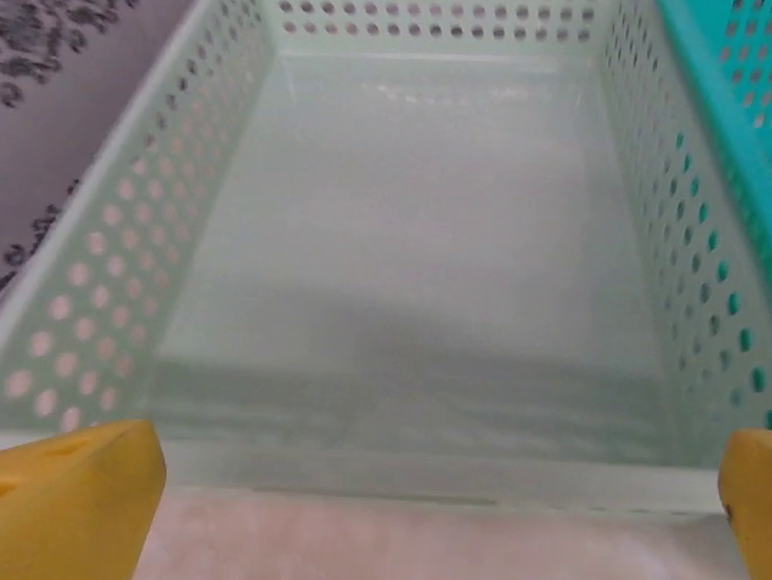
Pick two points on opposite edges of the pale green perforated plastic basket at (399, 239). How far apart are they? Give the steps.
Actual span ~ 24.8 cm
Opposite edges: (73, 201), (741, 233)
Span in the image = sqrt((741 - 73)**2 + (233 - 201)**2) = 669 px
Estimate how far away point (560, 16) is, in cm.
36.7
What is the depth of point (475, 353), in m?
0.263
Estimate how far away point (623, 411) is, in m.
0.245
